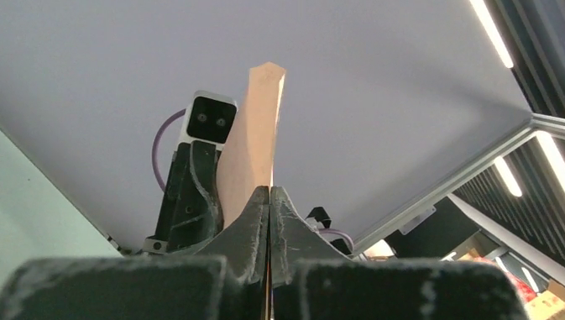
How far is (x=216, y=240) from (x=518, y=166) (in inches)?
175.58

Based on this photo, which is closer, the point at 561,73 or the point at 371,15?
the point at 371,15

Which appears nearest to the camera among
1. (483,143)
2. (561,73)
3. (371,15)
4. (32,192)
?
(32,192)

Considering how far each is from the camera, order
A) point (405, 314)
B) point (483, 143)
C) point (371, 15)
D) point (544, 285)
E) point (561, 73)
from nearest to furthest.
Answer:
1. point (405, 314)
2. point (371, 15)
3. point (483, 143)
4. point (561, 73)
5. point (544, 285)

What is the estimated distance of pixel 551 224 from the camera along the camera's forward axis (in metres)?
3.89

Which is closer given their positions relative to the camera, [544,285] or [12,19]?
[12,19]

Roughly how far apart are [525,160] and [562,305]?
4.549ft

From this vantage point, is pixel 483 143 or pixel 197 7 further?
pixel 483 143

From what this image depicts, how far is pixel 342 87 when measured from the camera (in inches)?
30.95

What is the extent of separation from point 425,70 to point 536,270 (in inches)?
188.08

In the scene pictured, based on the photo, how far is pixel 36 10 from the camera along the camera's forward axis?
2.222 feet

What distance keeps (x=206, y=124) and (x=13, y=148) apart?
1.801ft

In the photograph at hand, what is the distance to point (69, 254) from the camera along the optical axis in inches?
24.95

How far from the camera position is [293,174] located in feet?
2.73

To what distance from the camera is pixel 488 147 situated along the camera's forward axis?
34.07 inches

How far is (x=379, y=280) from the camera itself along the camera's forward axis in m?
0.03

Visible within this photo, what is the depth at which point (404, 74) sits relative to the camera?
792 millimetres

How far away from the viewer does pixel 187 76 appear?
744mm

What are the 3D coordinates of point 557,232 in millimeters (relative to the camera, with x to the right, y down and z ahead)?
(2920, 766, 3898)

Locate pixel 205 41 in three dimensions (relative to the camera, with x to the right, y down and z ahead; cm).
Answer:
(-15.9, -24.3, 72.9)

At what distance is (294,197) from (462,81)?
0.46 m

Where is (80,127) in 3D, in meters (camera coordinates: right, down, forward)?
(-0.429, -0.070, 0.750)

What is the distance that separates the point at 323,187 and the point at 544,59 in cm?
306.1
